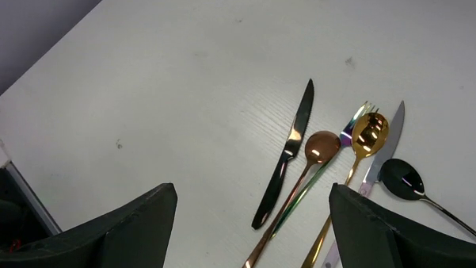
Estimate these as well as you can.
Prompt: Suppose this picture is shown in a mirrored, selfie-style preview. Does the black knife at (289, 152) appear on the right or left side of the black spoon at (401, 178)?
Response: right

Prompt: If each object's y is its pixel distance from the top edge of the image, which is nearer zero, the black spoon at (401, 178) or the gold spoon at (369, 132)?
Response: the gold spoon

Prompt: When shrinking the frame from the left edge only, which survives the crop longest, the black knife at (289, 152) or the black spoon at (401, 178)?
Response: the black spoon

Prompt: To bring the silver knife at (390, 136) and the gripper together by moving only the silver knife at (390, 136), which way should it go in the camera view: right or left?
Response: left

Prompt: Which side of the gripper, from the camera's view, would an incorrect description put the silver knife at (390, 136) on, left or right?
Response: left

